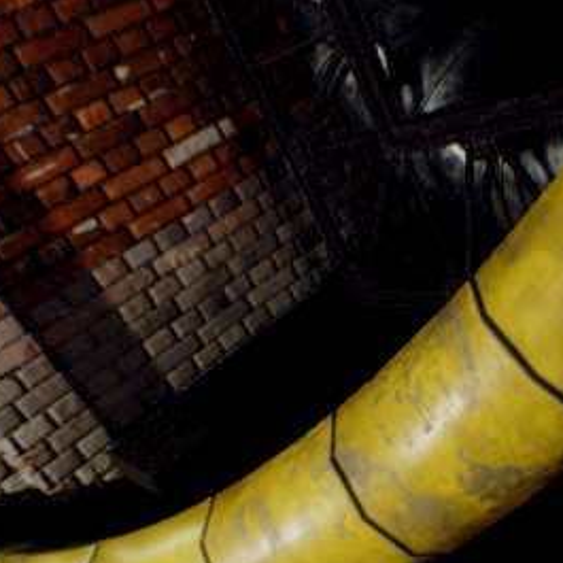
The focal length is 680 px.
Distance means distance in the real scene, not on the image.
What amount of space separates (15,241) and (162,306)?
0.63 metres

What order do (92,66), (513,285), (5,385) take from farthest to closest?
(92,66), (5,385), (513,285)

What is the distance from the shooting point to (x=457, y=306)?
1.32 meters

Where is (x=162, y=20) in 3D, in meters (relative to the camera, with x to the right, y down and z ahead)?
(-0.46, -1.08, 3.32)

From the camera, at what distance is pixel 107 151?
318 cm

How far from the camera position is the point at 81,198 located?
312 centimetres

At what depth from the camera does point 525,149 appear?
2046 millimetres

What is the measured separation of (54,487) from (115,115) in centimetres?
157

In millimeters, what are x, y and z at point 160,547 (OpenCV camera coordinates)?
(-304, 685, 1737)

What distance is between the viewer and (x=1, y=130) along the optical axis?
299 cm

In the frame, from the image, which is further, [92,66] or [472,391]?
[92,66]

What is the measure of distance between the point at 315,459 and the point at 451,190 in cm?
124

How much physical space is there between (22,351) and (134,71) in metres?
1.27

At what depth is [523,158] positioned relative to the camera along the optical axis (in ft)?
6.73

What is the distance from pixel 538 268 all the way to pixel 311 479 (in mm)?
665

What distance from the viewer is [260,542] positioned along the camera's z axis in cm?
151

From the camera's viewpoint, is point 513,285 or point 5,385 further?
point 5,385

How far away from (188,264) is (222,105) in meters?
0.75

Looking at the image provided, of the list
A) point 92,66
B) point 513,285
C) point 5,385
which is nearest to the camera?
point 513,285

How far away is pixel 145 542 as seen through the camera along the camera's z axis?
5.90 feet

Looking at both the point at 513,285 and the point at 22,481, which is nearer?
the point at 513,285

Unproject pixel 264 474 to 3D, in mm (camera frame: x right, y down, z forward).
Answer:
(-37, 469, 1618)

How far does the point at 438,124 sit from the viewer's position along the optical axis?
6.98ft
